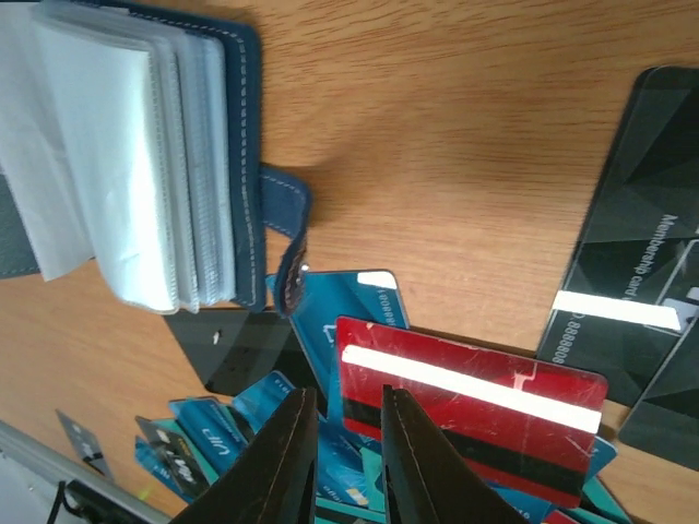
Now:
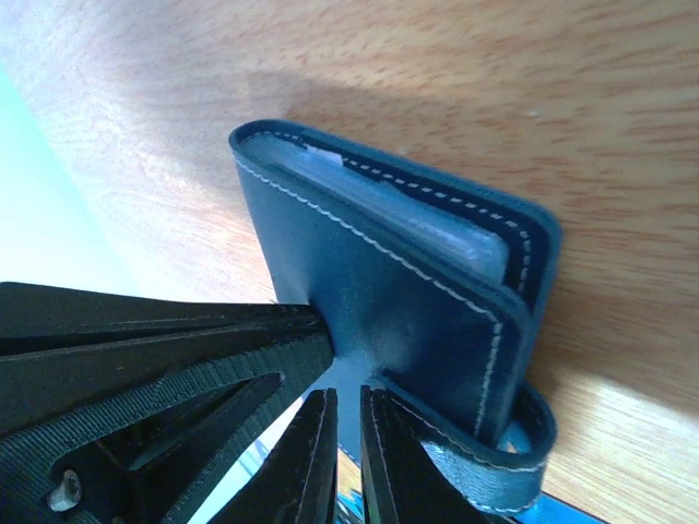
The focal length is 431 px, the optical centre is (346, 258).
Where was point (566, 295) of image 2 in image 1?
[272, 96]
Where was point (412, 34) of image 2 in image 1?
out of view
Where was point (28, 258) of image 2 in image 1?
out of view
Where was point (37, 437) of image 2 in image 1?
out of view
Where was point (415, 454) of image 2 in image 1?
on the gripper
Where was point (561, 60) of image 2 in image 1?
out of view
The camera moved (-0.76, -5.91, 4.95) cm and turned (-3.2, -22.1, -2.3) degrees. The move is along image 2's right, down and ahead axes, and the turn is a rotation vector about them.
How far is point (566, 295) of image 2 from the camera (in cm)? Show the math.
Match in image 1: (272, 96)
Lens distortion: small
Corrected for the turn = (272, 96) rotated by (3.2, 22.1, 2.3) degrees = (448, 66)
Disparity in y = 66 - 295 = -229 px
Pixels from centre = 66 - 258 = -192 px
Depth = (focal length · move down - pixels from centre · move ahead) / disparity = (431 · (-5.91) - (-192) · 4.95) / (-229) = (-2547.21 - (-950.4)) / (-229) = -1596.81 / (-229) = 7.0 cm
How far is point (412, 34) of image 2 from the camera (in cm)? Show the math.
Match in image 1: out of view, so can't triangulate
Estimated depth ≈ 6.5 cm
